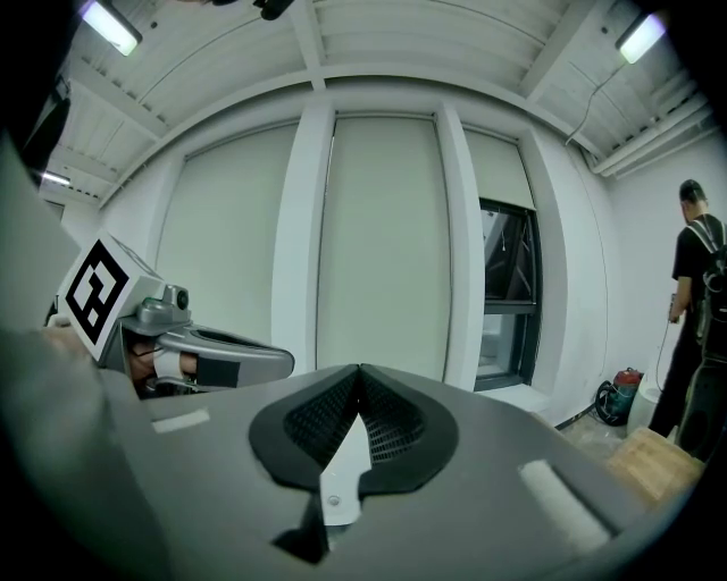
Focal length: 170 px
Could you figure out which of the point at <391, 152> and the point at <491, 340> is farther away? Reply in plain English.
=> I'd go with the point at <491, 340>.
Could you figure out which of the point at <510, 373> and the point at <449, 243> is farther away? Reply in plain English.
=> I'd go with the point at <510, 373>.
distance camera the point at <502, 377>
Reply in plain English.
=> About 111.7 cm.
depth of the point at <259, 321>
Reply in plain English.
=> The point at <259, 321> sits about 101.1 cm away.
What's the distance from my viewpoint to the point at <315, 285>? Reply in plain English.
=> Roughly 99.1 cm from the viewpoint.
